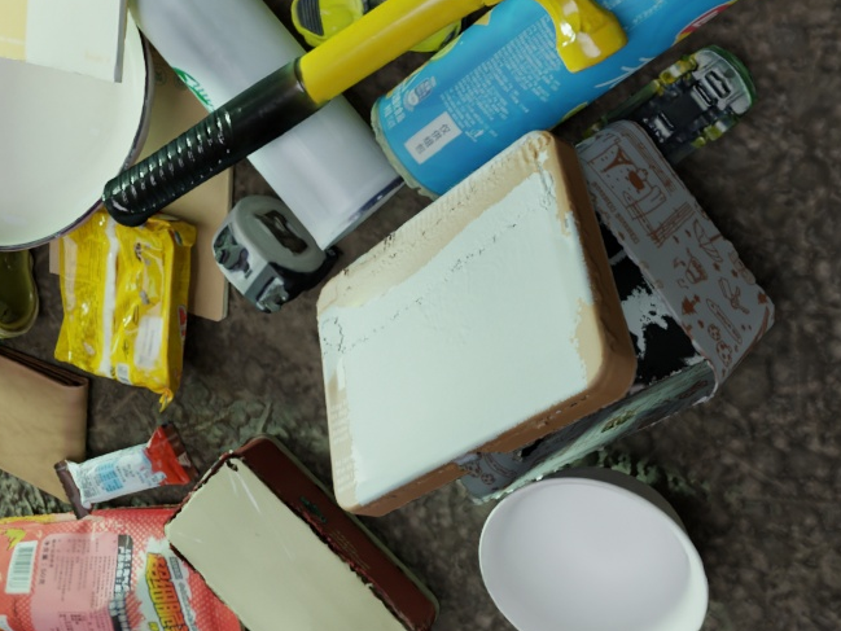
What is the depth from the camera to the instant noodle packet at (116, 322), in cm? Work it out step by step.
Opposite edges: (162, 215), (162, 409)
True size parallel to the image plane ≈ 12.7 cm
Apparent size = 409 − 215 = 194 px
Focal length ≈ 1190 px
Depth = focal length × true size / apparent size = 1190 × 12.7 / 194 = 77.9 cm
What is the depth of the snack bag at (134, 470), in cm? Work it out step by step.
Opposite edges: (65, 493), (185, 449)
True size parallel to the image plane ≈ 9.1 cm
Apparent size = √((185 − 65)² + (493 − 449)²) = 128 px
Depth = focal length × true size / apparent size = 1190 × 9.1 / 128 = 84.6 cm
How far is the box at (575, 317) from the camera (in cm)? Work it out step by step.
Opposite edges: (335, 496), (765, 291)
True size parallel to the image plane ≈ 23.1 cm
Apparent size = √((765 − 335)² + (496 − 291)²) = 476 px
Depth = focal length × true size / apparent size = 1190 × 23.1 / 476 = 57.8 cm
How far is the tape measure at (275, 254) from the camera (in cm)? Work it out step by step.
Opposite edges: (233, 206), (320, 282)
True size parallel to the image plane ≈ 6.9 cm
Apparent size = √((320 − 233)² + (282 − 206)²) = 116 px
Depth = focal length × true size / apparent size = 1190 × 6.9 / 116 = 70.8 cm
